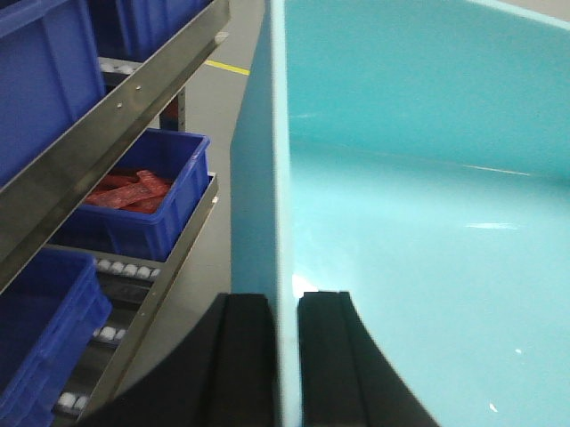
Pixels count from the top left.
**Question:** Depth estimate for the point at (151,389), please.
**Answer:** Estimated at 0.08 meters.

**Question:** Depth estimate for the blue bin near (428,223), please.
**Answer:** Estimated at 0.25 meters.

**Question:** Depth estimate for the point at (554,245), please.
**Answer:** Estimated at 0.27 meters.

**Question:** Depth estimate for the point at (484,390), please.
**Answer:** Estimated at 0.23 meters.

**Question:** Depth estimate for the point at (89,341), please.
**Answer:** Estimated at 0.95 meters.

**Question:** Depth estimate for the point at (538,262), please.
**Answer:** Estimated at 0.26 meters.

